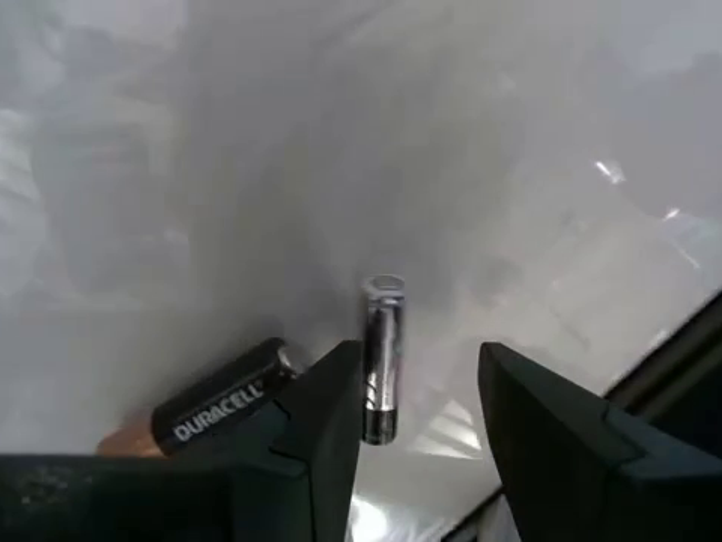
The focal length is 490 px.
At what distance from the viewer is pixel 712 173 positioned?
118 mm

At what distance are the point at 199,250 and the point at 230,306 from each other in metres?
0.02

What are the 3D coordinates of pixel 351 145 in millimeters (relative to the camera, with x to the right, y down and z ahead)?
(-2, -26, 101)

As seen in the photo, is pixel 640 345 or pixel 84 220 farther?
pixel 640 345

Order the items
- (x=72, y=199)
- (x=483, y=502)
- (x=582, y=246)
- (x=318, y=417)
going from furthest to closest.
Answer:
(x=483, y=502)
(x=582, y=246)
(x=72, y=199)
(x=318, y=417)

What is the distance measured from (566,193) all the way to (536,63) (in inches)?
1.22

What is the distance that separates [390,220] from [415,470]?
0.08 m

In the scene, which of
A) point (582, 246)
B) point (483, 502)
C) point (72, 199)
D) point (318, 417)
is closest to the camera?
point (318, 417)

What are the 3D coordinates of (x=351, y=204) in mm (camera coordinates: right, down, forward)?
(-2, -15, 107)

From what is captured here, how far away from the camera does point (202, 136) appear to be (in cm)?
9.5

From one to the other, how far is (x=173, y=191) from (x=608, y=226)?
10.2 cm

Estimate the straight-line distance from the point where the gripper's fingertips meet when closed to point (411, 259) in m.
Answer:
0.02

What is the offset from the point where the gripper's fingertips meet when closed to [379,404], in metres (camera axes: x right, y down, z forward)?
(-0.005, 0.012, 0.009)

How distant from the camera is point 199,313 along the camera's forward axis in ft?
0.37

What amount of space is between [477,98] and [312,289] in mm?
55

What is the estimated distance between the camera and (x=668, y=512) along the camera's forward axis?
4.7cm

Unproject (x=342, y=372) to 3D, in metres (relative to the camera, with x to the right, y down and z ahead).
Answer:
(-0.003, 0.018, 0.087)

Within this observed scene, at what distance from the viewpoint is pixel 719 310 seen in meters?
0.13

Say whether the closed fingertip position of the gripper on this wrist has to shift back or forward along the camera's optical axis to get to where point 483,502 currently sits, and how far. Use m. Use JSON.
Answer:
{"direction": "forward", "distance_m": 0.046}

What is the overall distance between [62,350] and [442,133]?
9.9 cm

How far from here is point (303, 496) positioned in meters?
0.06

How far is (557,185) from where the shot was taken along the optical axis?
11.3cm

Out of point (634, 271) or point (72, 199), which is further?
point (634, 271)

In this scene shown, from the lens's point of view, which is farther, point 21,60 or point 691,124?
point 691,124

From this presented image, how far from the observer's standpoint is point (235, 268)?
0.11 meters

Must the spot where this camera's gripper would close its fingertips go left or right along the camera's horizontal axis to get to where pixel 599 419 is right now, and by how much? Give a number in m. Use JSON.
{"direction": "right", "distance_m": 0.024}

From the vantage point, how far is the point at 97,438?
12.5cm
